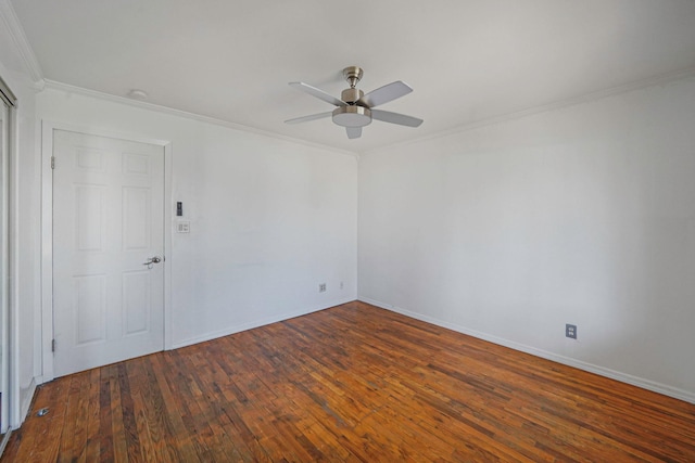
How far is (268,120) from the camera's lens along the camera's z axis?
3.29 metres

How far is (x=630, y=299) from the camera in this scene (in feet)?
8.04

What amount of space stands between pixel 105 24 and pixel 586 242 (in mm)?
3981

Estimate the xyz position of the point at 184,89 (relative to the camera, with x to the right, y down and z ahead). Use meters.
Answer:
(-1.43, -1.24, 2.53)

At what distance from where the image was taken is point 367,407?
2.12 meters

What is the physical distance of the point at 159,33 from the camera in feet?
5.89

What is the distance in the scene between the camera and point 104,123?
2.65m

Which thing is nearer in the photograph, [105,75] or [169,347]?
[105,75]

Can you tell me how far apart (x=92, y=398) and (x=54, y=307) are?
870mm

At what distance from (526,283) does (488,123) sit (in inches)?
71.5

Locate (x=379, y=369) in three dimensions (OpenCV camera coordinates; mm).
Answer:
(296, 1274, 2672)

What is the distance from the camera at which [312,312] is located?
13.9 feet

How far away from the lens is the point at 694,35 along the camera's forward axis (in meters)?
1.80

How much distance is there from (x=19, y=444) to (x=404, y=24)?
11.2ft

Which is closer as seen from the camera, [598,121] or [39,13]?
[39,13]

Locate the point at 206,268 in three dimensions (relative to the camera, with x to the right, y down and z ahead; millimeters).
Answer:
(-1592, 418, 3275)

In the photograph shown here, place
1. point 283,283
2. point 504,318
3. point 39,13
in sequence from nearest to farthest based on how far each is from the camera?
1. point 39,13
2. point 504,318
3. point 283,283

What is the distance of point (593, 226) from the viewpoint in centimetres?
262

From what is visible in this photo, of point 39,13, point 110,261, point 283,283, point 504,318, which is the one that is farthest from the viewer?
point 283,283

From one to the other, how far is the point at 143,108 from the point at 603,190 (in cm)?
437

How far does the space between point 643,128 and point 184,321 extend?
183 inches

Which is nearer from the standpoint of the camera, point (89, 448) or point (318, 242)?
point (89, 448)

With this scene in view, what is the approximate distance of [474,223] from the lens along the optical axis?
11.3 ft
